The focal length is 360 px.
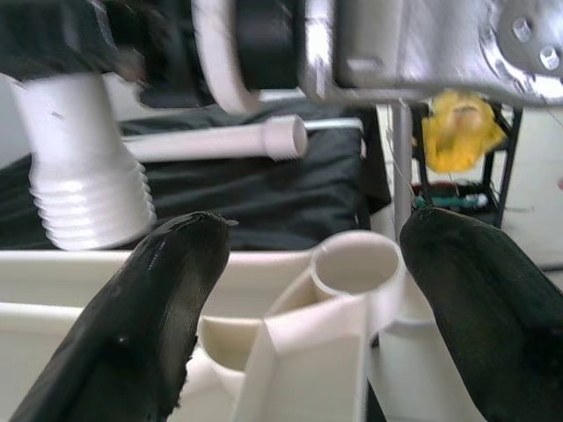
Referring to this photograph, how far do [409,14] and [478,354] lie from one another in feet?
0.329

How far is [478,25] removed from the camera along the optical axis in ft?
0.368

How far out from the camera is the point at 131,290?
0.203 ft

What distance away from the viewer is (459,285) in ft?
0.239

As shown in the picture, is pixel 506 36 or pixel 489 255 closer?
pixel 489 255

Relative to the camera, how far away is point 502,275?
64 millimetres

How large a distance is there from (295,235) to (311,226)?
2.0 centimetres

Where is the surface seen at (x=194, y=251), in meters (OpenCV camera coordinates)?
(-0.020, 0.009, 0.077)

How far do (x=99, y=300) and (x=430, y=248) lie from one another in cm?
7.2

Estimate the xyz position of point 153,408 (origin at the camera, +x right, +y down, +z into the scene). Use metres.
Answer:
(-0.023, 0.035, 0.063)

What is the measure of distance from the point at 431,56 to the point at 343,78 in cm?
2.9

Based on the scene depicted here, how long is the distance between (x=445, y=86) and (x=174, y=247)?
0.103 metres

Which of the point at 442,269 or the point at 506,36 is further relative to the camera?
the point at 506,36

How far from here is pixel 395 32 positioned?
11.5 cm

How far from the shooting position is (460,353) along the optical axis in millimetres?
73

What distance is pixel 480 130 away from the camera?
0.958 meters

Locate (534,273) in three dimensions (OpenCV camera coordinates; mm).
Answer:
(44, 11, 63)

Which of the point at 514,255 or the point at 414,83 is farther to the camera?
the point at 414,83

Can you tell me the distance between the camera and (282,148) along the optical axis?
16.98 inches

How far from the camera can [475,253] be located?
0.231ft
